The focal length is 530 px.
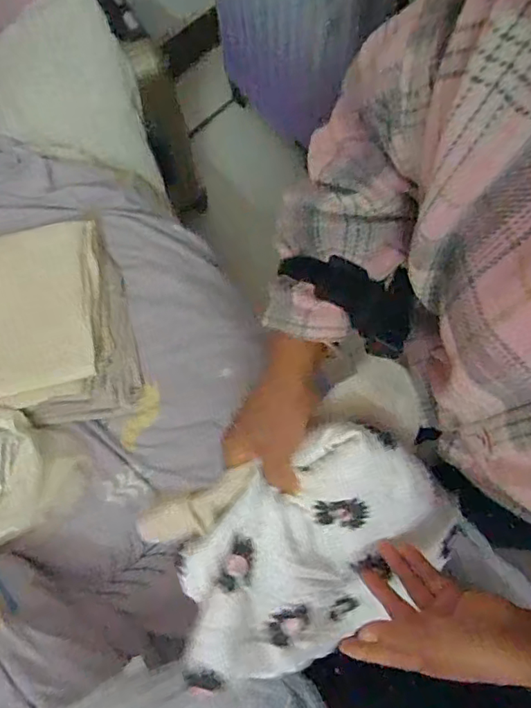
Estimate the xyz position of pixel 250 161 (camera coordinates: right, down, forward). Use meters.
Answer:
(-0.044, -0.580, 1.637)

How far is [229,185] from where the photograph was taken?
161.1 cm

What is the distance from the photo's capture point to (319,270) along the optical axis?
0.426 meters

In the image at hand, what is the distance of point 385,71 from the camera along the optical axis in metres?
0.339

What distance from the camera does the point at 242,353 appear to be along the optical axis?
88.9 centimetres

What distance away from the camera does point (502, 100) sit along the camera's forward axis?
23.4 cm

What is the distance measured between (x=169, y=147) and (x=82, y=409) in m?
0.943

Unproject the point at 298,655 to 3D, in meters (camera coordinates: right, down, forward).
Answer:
(0.032, 0.294, 0.502)

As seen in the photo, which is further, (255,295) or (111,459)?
(255,295)

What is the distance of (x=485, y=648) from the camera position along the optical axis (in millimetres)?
394

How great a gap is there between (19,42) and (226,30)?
774 millimetres

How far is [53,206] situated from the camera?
94.3 centimetres

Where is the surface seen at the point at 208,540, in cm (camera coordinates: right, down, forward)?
(-4.6, 15.2, 42.5)

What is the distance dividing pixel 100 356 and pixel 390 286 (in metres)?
0.552

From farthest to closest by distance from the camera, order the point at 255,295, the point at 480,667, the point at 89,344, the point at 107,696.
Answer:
the point at 255,295 → the point at 89,344 → the point at 107,696 → the point at 480,667

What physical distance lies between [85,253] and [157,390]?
25.9 cm

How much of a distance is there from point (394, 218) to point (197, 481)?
568mm

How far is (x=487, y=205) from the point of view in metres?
0.280

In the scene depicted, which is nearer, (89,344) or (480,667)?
(480,667)

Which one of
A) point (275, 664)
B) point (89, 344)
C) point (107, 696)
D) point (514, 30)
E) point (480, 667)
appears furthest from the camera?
point (89, 344)

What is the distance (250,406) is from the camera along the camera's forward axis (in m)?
0.445

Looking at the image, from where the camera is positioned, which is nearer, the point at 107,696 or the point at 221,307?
the point at 107,696

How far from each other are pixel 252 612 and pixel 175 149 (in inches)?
54.04
